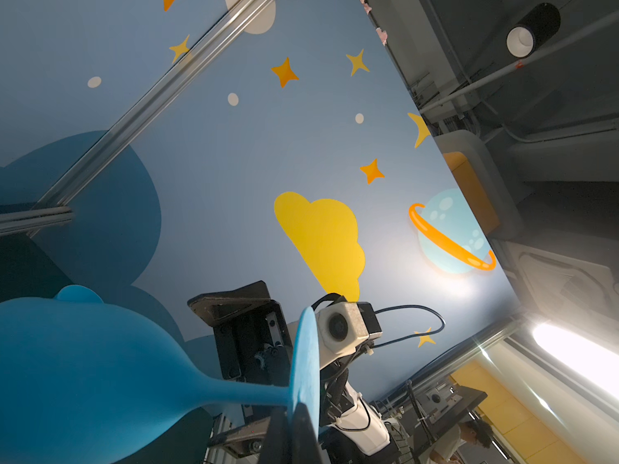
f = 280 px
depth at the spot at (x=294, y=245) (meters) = 0.76
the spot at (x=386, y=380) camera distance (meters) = 0.86
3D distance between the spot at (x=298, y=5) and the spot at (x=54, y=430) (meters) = 0.78
